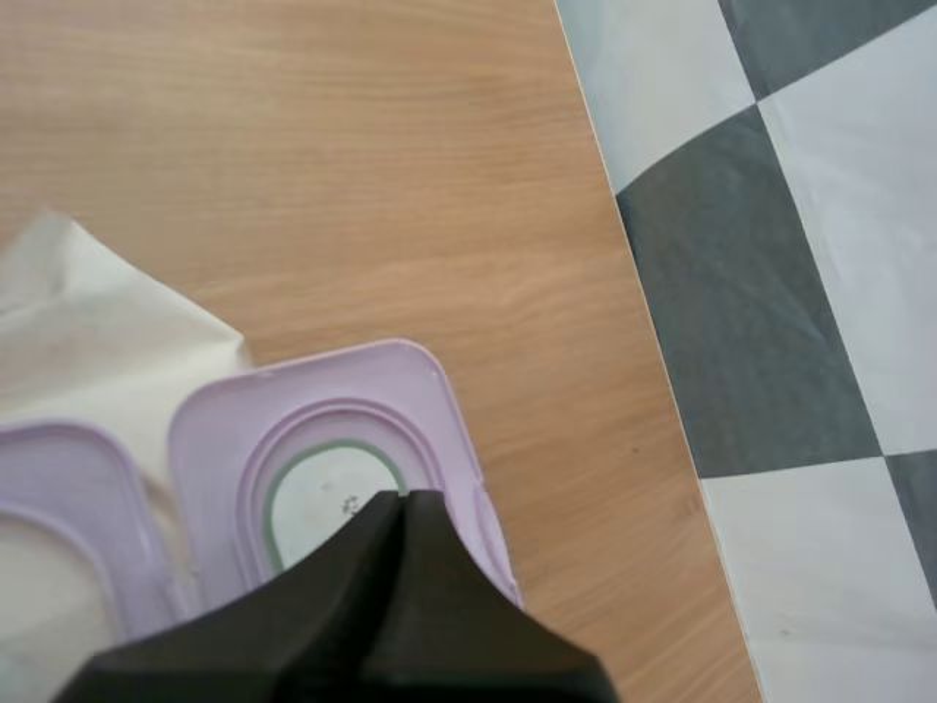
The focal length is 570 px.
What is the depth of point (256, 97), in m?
0.214
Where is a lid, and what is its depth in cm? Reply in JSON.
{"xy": [284, 447], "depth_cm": 12.3}
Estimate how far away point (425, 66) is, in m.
0.253
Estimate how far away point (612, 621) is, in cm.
24.1
